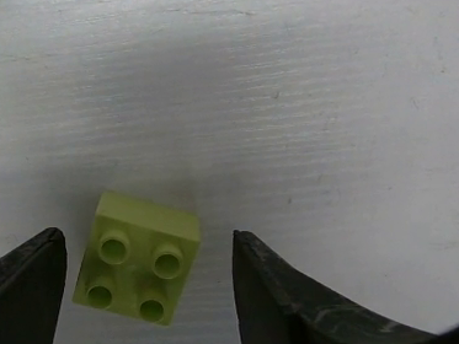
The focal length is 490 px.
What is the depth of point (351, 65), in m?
0.141
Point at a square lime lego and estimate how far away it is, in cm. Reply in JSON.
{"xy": [144, 243], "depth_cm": 14.1}
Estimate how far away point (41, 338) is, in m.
0.122
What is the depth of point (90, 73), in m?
0.143
